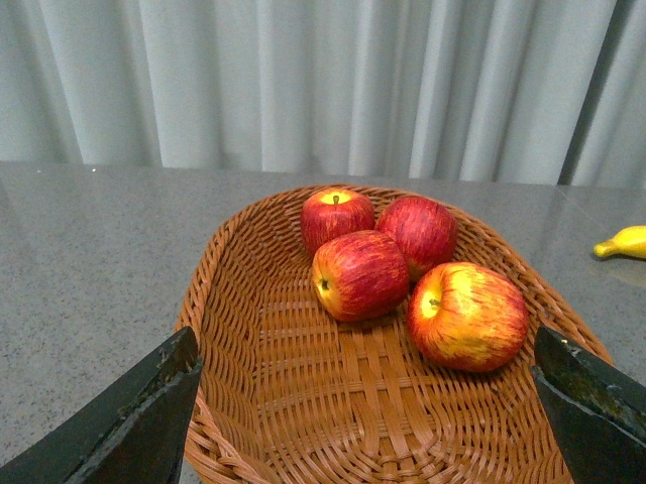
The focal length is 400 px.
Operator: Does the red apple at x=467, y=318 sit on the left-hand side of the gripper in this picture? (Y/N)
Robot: N
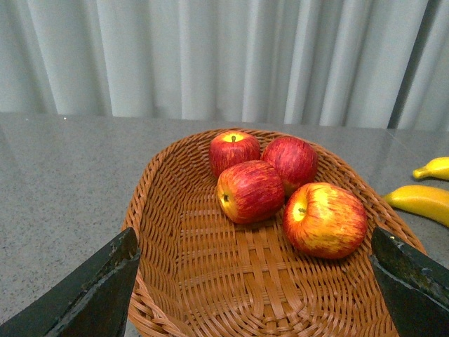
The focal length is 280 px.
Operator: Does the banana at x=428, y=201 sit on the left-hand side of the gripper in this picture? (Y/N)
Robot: N
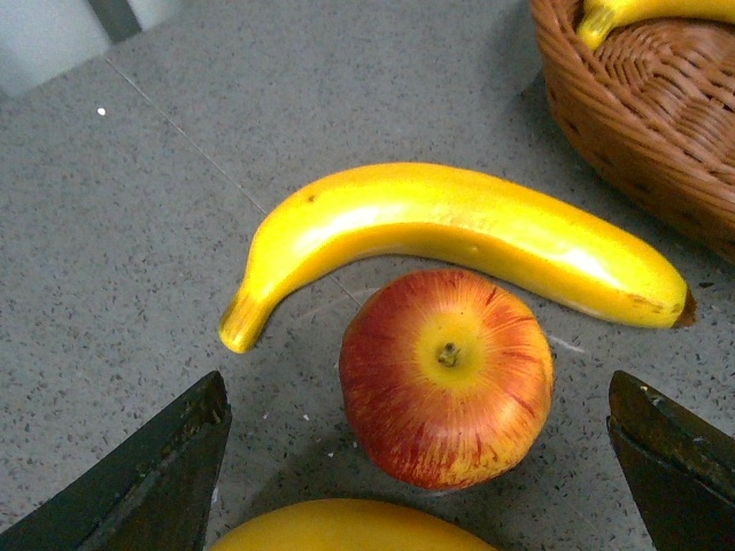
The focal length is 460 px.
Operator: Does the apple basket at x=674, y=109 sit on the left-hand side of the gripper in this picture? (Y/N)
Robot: N
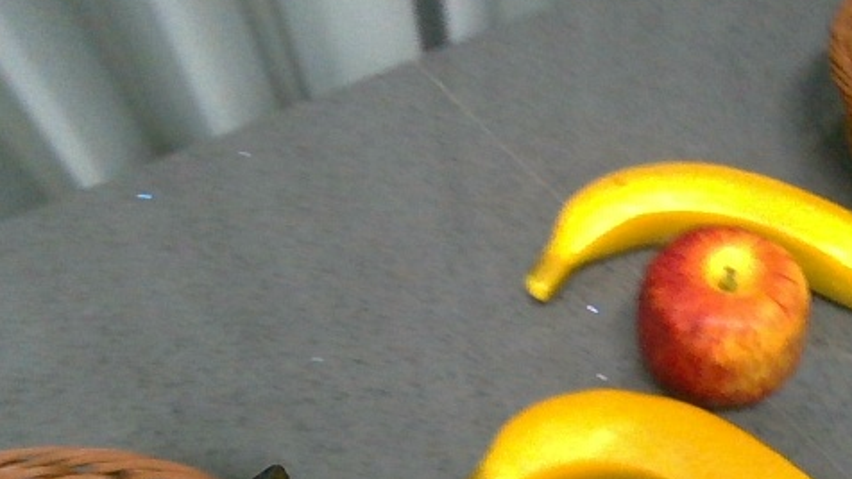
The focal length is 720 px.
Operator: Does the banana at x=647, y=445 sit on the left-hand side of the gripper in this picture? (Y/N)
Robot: N
